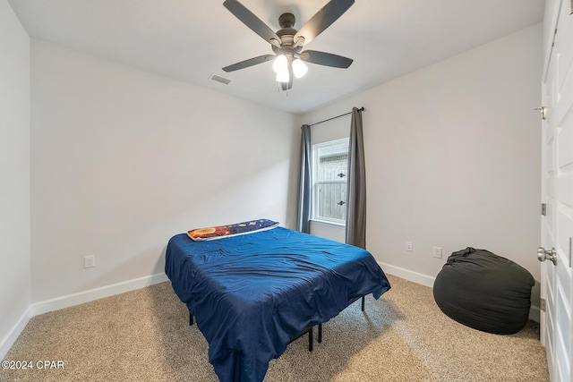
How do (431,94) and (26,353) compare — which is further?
(431,94)

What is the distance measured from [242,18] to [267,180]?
247 cm

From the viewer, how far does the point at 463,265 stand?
1.95 m

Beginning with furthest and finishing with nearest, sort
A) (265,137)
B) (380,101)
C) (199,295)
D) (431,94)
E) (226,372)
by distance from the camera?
(265,137) → (380,101) → (431,94) → (199,295) → (226,372)

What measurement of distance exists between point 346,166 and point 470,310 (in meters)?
2.29

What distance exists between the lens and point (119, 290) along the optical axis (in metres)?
2.43

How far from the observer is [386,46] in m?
2.16

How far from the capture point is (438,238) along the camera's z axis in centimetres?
248

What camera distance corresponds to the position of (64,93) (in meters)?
2.16

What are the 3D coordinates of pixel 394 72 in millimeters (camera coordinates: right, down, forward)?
(1262, -1383, 2658)

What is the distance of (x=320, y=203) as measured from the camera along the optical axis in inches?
157

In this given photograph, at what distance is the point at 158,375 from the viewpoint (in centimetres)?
139

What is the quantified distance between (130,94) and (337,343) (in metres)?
3.13

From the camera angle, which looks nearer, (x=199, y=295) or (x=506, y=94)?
(x=199, y=295)

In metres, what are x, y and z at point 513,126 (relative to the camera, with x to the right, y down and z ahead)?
(2.00, -0.57, 2.00)

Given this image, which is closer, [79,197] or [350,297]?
[350,297]

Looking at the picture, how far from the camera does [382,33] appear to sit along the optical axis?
1964 millimetres

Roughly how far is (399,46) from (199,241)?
275 cm

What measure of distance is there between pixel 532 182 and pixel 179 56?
3.46 meters

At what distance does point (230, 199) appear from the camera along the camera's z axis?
3.29 meters

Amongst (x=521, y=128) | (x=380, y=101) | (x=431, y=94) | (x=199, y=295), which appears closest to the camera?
(x=199, y=295)

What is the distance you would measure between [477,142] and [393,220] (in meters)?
1.19

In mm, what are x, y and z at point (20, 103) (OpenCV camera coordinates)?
(-2139, -704, 1824)
